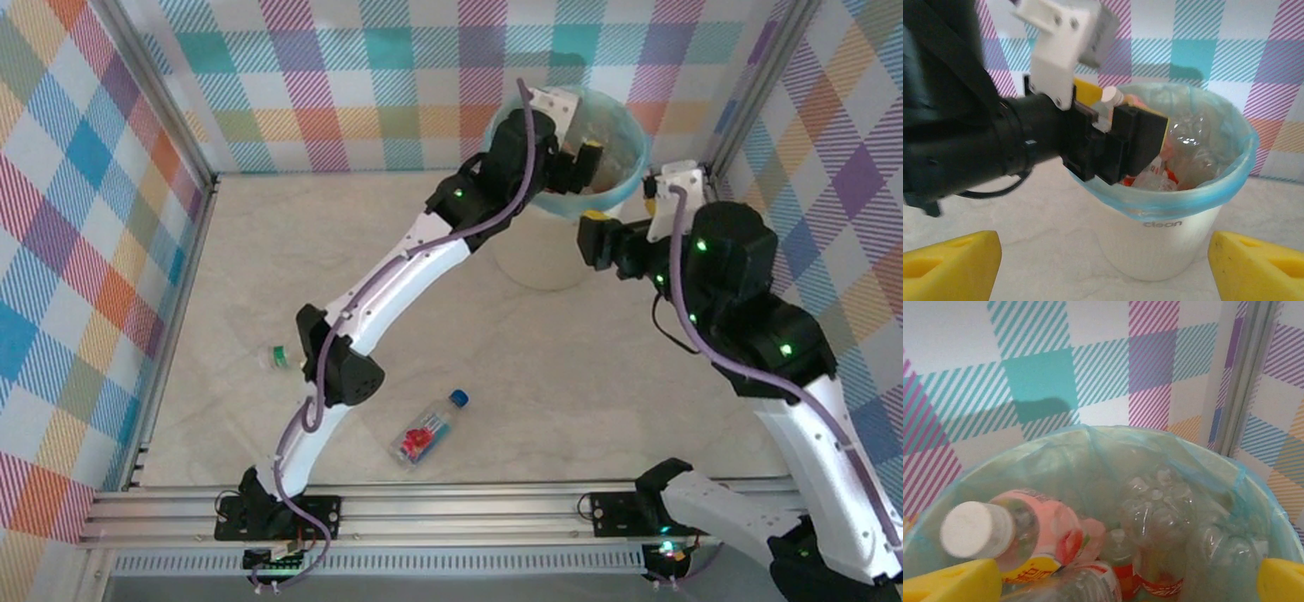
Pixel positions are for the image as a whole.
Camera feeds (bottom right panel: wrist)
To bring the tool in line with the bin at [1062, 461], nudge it left.
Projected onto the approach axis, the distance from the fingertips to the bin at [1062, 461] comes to 20.0 cm.
